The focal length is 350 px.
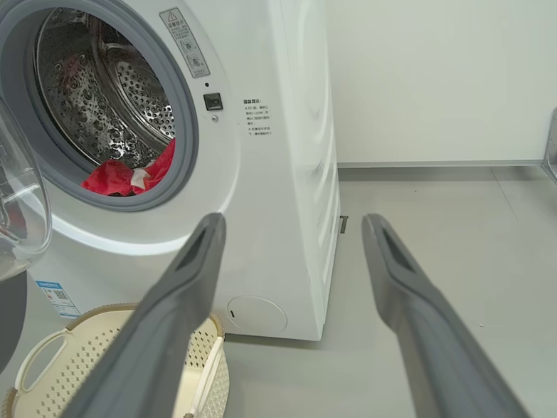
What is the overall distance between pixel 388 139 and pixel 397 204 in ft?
0.626

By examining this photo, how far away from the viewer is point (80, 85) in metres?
0.666

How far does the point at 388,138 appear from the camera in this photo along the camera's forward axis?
3.295 ft

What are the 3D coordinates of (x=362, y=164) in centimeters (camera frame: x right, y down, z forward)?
(25.6, -13.7, 107.0)

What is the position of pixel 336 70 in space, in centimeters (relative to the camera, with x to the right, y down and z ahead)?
(15.0, -36.5, 92.4)

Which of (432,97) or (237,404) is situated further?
(432,97)

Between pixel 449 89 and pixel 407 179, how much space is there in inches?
12.45

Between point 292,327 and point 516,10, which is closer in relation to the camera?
point 292,327

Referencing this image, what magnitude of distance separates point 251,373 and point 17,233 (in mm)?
438

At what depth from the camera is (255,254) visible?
536mm

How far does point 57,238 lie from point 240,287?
342mm

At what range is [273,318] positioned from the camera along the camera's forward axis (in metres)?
0.611

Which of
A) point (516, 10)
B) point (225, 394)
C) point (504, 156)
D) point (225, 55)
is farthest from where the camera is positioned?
point (504, 156)

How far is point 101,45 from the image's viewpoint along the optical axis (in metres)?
0.694

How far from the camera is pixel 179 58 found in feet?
1.373

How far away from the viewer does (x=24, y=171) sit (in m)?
0.409

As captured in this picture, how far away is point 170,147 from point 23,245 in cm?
27.6

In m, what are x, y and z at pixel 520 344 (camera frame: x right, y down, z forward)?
(0.420, 0.235, 0.586)

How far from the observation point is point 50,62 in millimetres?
585

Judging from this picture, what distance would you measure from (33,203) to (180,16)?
27.0 centimetres

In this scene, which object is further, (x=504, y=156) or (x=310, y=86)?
(x=504, y=156)

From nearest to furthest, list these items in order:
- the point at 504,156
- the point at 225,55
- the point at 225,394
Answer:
the point at 225,55, the point at 225,394, the point at 504,156

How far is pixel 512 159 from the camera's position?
973mm
